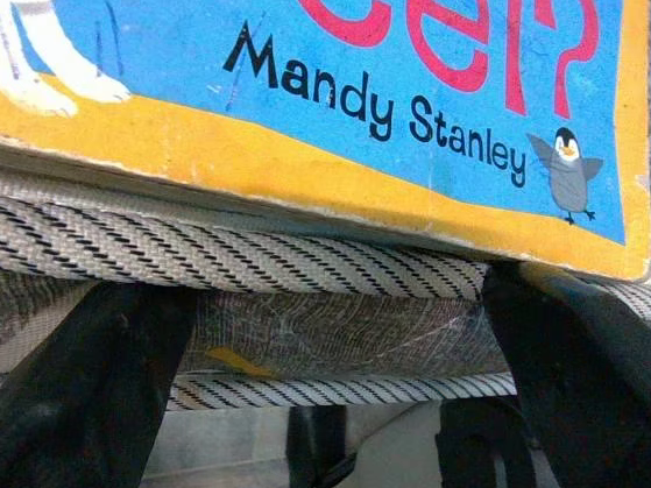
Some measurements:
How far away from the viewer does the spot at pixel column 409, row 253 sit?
approximately 0.090 m
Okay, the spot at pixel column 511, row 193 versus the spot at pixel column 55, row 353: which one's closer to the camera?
the spot at pixel column 55, row 353
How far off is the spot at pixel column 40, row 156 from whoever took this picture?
approximately 0.055 m
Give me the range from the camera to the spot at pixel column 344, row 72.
approximately 0.077 m
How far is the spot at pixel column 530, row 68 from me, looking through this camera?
approximately 0.105 m
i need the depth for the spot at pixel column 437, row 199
approximately 0.083 m
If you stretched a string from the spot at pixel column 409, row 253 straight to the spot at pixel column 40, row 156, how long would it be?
approximately 0.062 m
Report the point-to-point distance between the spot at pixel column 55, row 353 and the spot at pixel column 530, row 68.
approximately 0.106 m
